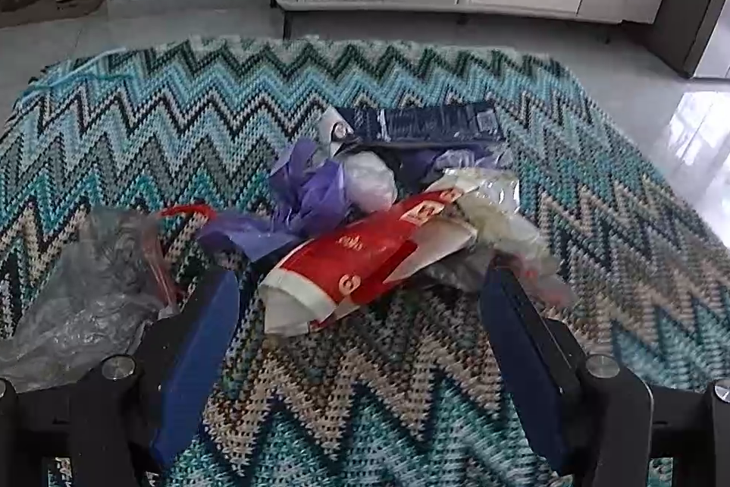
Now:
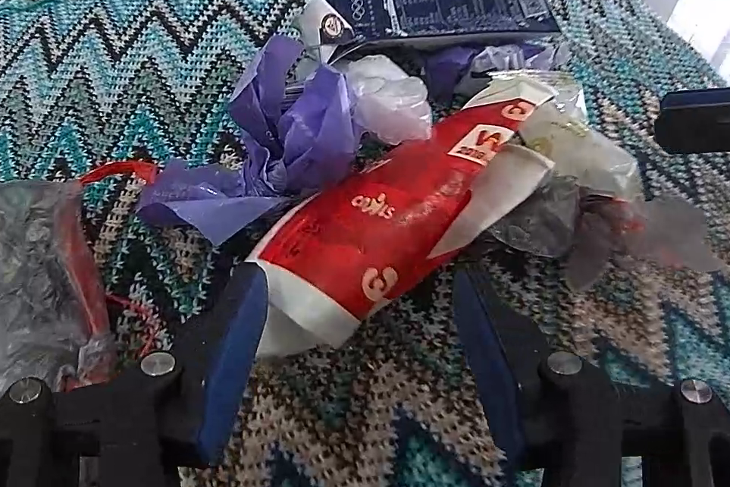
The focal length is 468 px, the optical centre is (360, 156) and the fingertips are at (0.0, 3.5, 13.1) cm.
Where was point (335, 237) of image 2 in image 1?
[326, 256]
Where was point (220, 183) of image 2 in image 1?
[257, 225]
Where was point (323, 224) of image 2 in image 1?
[320, 250]
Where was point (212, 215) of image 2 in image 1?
[252, 242]
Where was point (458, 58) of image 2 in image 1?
[426, 157]
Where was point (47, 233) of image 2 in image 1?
[132, 244]
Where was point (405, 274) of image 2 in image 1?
[367, 286]
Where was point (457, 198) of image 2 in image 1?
[399, 243]
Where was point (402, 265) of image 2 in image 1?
[364, 277]
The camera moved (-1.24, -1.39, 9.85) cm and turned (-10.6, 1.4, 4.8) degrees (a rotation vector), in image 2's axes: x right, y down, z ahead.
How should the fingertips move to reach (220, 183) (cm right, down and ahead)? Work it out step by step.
Match in image 1: (257, 225)
Lens distortion: small
With the camera's turn undone = (257, 225) rotated by (10.6, -1.4, -4.8) degrees = (249, 147)
Shift in y = 147 - 183 = -36 px
Pixels from centre = 147 - 156 = -9 px
Depth = (focal length * move down - pixels from centre * move ahead) / shift = (468 * (-1.39) - (-9) * 9.85) / (-36) = (-650.52 - (-88.65)) / (-36) = -561.87 / (-36) = 15.6 cm
Right of the camera: about -4.8 cm
Down from the camera: about 1.0 cm
From the fingertips = (right, down, depth) - fingertips = (-4.8, 1.0, 15.6) - (0.0, 3.5, 13.1) = (-4.8, -2.5, 2.5) cm
Would closing now pinch that exact spot? no
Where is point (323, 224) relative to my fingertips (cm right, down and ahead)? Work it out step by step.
Match in image 1: (320, 250)
Lens distortion: small
With the camera's turn undone = (320, 250) rotated by (10.6, -1.4, -4.8) degrees = (314, 166)
Shift in y = 166 - 224 = -58 px
Pixels from centre = 166 - 156 = 10 px
Depth = (focal length * move down - pixels from centre * move ahead) / shift = (468 * (-1.39) - 10 * 9.85) / (-58) = (-650.52 - 98.5) / (-58) = -749.02 / (-58) = 12.9 cm
Right of the camera = (x - centre x) * depth / focal length = (323 - 360) * 12.9 / 468 = -1.0 cm
Down from the camera = (y - centre y) * depth / focal length = (224 - 156) * 12.9 / 468 = 1.9 cm
From the fingertips = (right, down, depth) - fingertips = (-1.0, 1.9, 12.9) - (0.0, 3.5, 13.1) = (-1.0, -1.6, -0.2) cm
Would closing now pinch that exact spot? maybe
